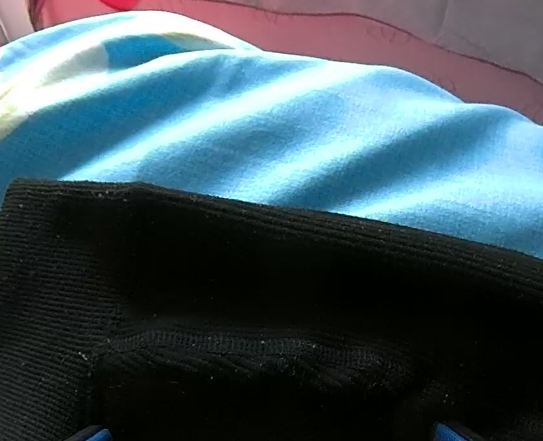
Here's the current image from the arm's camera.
Prompt: Locate a blue bed sheet with one point.
Response: (184, 121)

Prompt: Measure the straight-line distance from pixel (452, 56) to pixel (224, 120). (in millimetres)
Response: It comes to 482mm.

Prompt: need distance pixel (538, 80) to pixel (45, 283)
(in millimetres)
Response: 629mm

